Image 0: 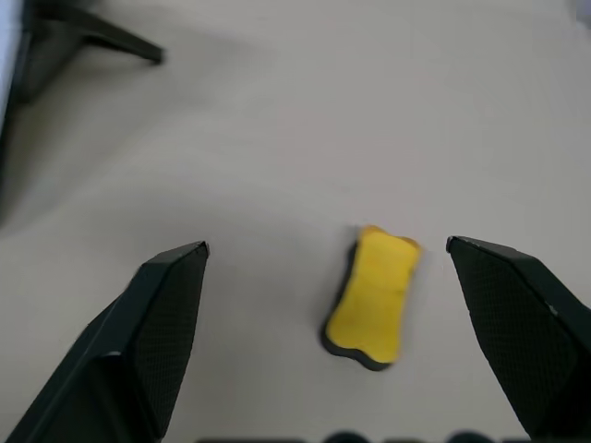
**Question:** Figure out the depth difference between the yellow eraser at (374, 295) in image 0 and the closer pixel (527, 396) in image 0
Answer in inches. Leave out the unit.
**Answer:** 4.6

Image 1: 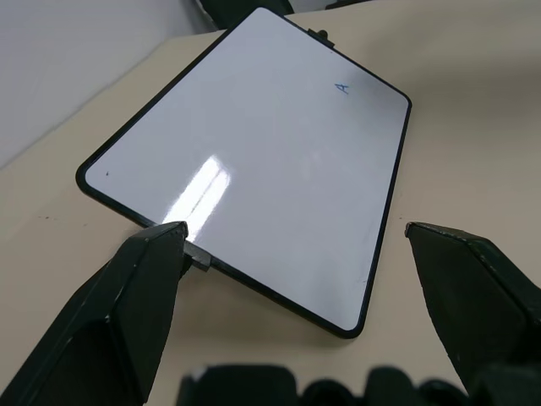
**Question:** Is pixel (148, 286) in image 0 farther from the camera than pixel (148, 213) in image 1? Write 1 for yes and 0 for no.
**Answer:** 0

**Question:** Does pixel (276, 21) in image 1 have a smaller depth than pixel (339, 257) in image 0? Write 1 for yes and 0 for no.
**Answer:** 0

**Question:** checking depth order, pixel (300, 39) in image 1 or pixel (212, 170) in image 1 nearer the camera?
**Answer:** pixel (212, 170) in image 1

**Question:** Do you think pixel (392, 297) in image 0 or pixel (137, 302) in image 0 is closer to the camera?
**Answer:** pixel (137, 302) in image 0

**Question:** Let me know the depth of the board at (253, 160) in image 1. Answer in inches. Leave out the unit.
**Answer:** 9.8

